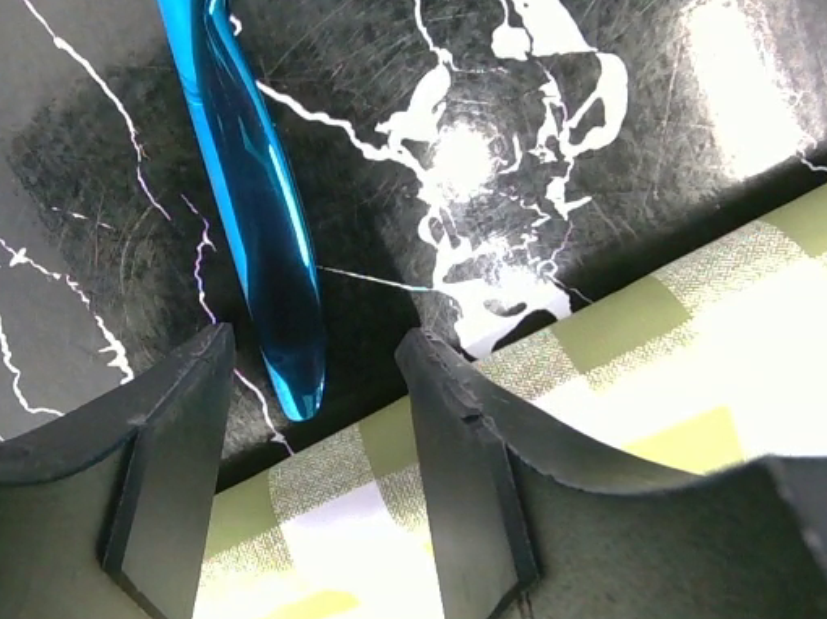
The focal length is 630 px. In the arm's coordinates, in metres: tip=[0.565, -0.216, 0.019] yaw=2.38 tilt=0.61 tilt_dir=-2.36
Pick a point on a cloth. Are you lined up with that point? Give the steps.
Cloth: at (699, 368)
Going straight down, the gripper lands at: (316, 339)
Gap right in the picture: about 0.079 m
Gap up in the picture: about 0.002 m
Picture right, in the arm's axes = (cos(yaw), sin(yaw)) = (cos(2.38), sin(2.38)) = (-0.724, 0.690)
Picture up, in the arm's axes = (-sin(yaw), cos(yaw)) = (-0.690, -0.724)
Move = gap right * picture right + gap up * picture up = 0.079 * (-0.724, 0.690) + 0.002 * (-0.690, -0.724) = (-0.059, 0.053) m
New position = tip + move = (0.565, -0.216) + (-0.059, 0.053) = (0.506, -0.163) m
Distance to move = sqrt((-0.059)^2 + 0.053^2) = 0.079 m
Lined up (within 0.02 m)? 0.079 >= 0.02, so no
